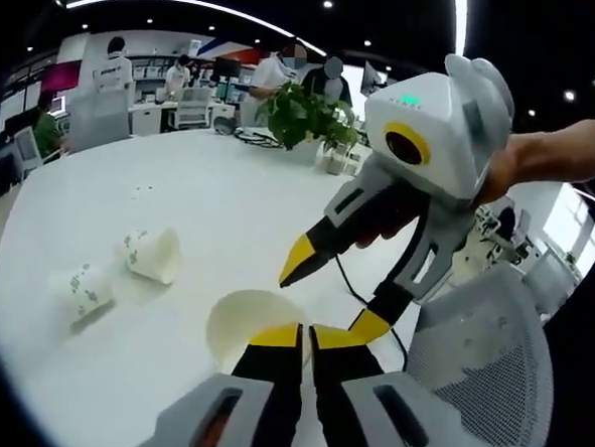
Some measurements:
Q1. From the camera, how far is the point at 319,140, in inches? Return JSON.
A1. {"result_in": 30.6}

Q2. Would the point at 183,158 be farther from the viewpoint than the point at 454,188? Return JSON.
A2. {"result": true}

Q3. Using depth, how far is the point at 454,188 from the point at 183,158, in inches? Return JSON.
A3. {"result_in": 28.6}

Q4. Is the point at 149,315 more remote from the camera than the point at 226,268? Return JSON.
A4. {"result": false}

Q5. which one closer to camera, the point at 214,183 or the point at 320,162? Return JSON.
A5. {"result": "point at 214,183"}

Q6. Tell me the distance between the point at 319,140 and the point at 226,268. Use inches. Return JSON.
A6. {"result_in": 25.4}

